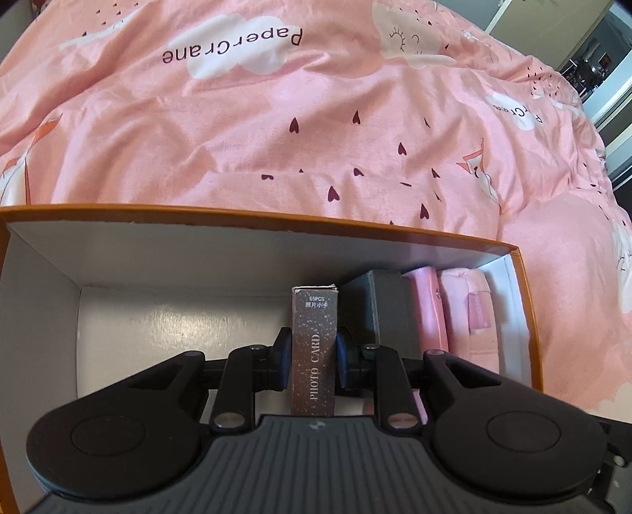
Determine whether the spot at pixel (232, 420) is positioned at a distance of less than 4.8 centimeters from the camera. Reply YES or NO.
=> NO.
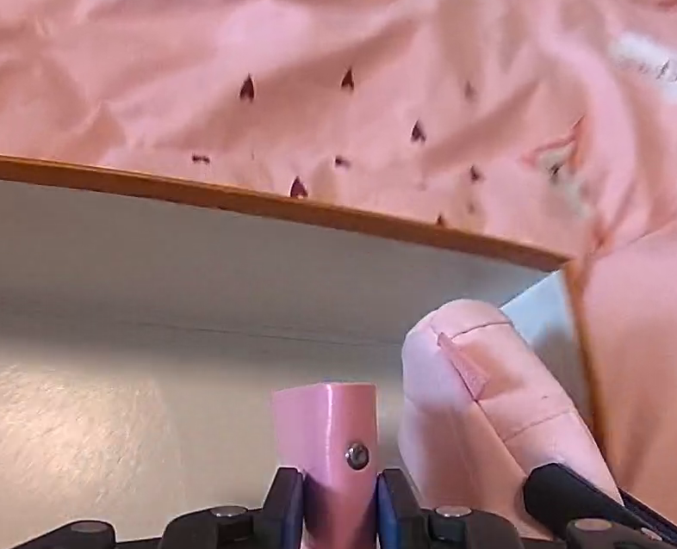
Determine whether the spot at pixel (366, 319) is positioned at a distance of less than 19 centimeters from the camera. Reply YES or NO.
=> NO.
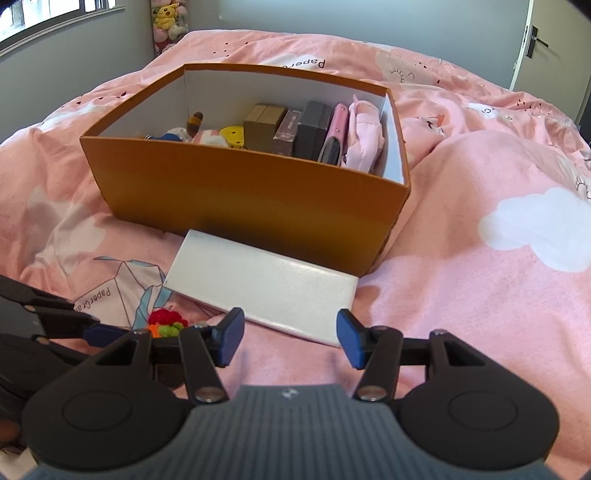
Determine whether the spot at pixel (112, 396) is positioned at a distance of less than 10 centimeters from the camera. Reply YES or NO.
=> YES.
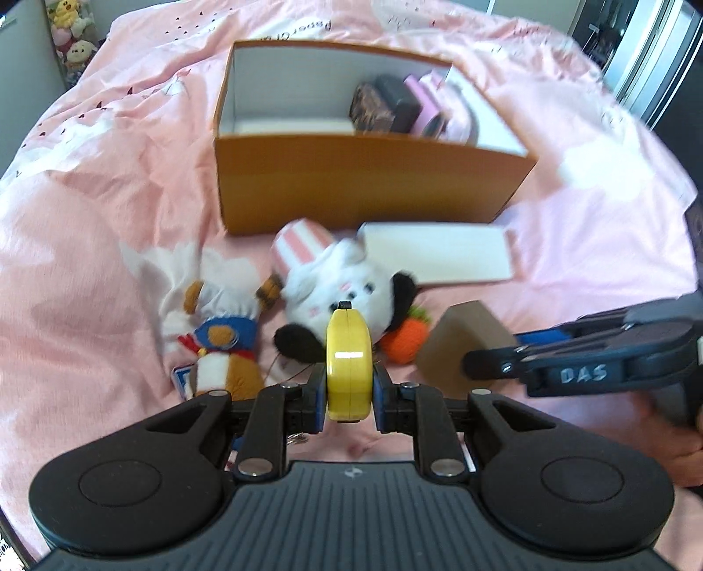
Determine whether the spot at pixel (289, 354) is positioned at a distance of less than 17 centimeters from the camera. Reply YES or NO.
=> NO.
